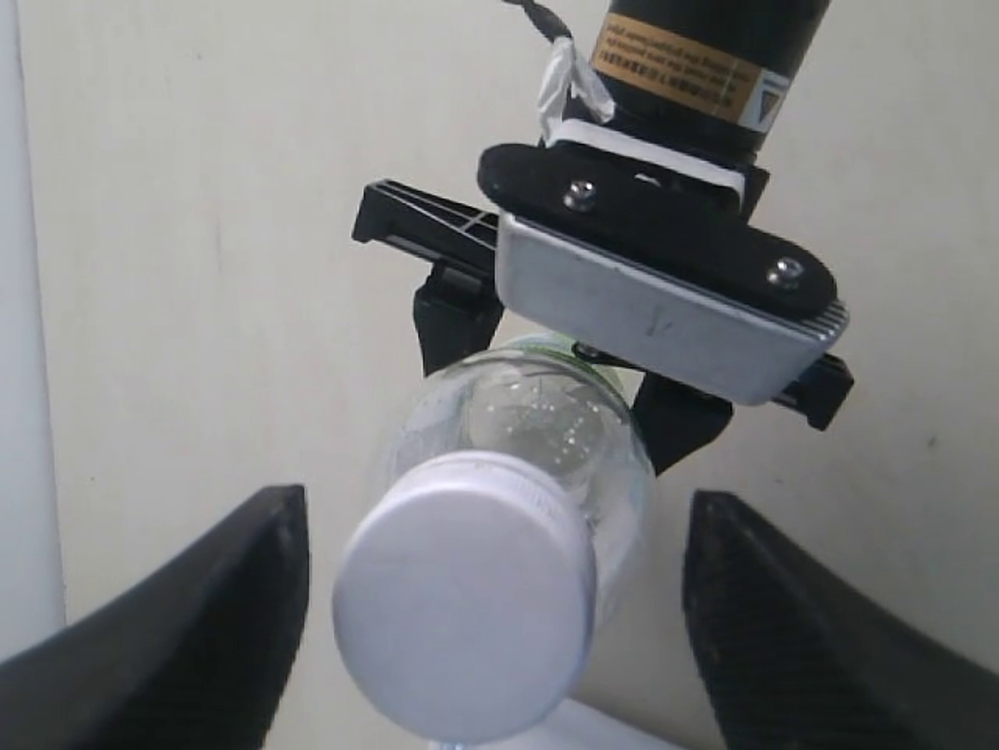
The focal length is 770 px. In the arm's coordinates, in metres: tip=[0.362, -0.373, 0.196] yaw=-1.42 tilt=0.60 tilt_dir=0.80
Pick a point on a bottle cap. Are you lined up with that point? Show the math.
Bottle cap: pixel (465, 591)
Spot straight below the gripper: (507, 545)
Offset right in the image ≈ -0.003 m
Offset up in the image ≈ -0.006 m
Image right, in the arm's axes = (cos(yaw), sin(yaw)) = (cos(-1.42), sin(-1.42)) = (0.150, -0.989)
Image up, in the arm's axes = (-sin(yaw), cos(yaw)) = (0.989, 0.150)
Move = offset right * image right + offset up * image up = -0.003 * (0.150, -0.989) + (-0.006) * (0.989, 0.150) = (-0.006, 0.002) m
Goal = tip + move = (0.362, -0.373) + (-0.006, 0.002) = (0.356, -0.371) m
Distance to move = sqrt((-0.006)^2 + 0.002^2) = 0.006 m
Lined up (within 0.02 m)? 0.006 < 0.02, so yes
